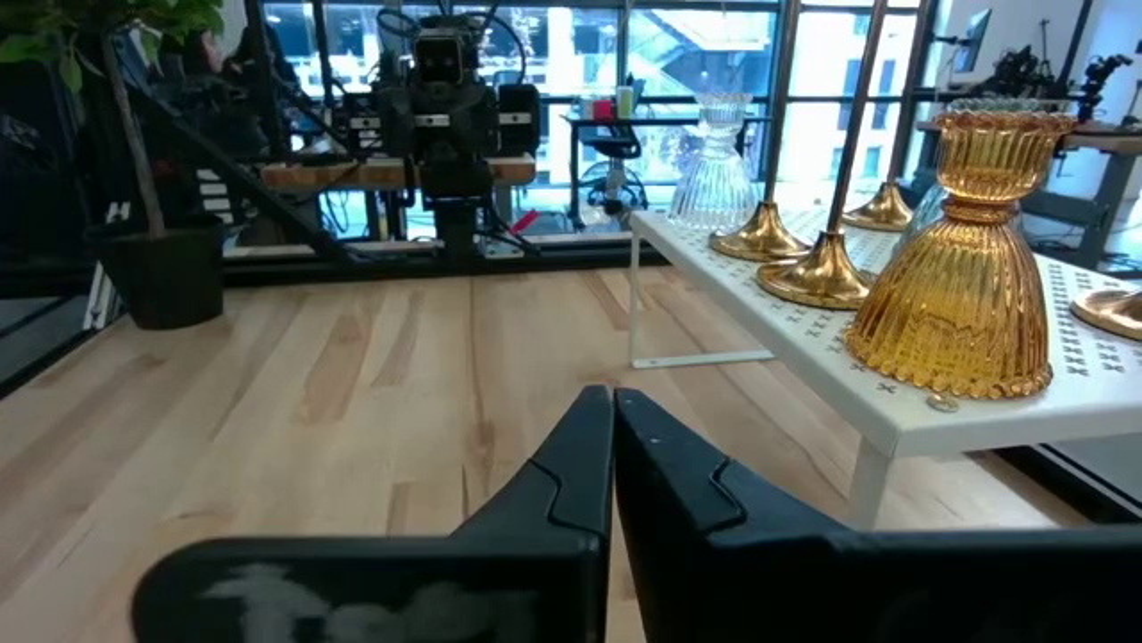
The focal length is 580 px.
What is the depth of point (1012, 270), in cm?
19.2
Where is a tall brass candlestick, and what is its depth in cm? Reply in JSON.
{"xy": [823, 283], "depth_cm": 27.5}
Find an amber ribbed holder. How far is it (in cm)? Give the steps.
Location: (950, 324)
Endpoints: (946, 389), (969, 112)
Size in the image = sqrt((969 - 946)**2 + (389 - 112)**2) = 278 px
Actual size ~ 9.3 cm
Distance = focal length * actual size / size in the image = 580 * 9.3 / 278 = 19.4 cm
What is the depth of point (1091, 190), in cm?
216.8
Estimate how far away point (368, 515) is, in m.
0.338
